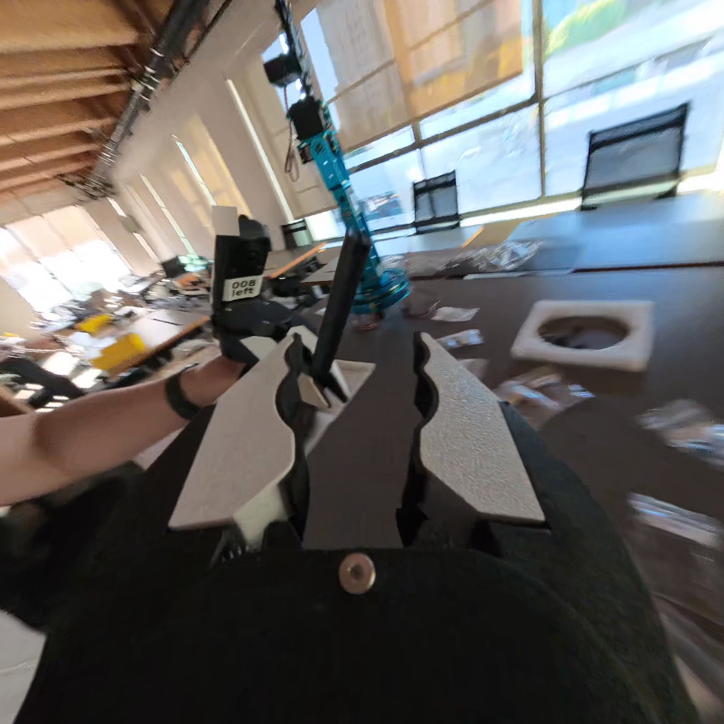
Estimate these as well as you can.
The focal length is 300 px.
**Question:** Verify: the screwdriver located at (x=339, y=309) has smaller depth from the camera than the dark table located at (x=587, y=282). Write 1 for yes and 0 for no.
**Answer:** 1

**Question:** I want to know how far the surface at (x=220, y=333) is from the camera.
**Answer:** Close to 27.4 centimeters.

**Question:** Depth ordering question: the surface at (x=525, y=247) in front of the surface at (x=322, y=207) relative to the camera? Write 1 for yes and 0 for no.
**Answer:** 1

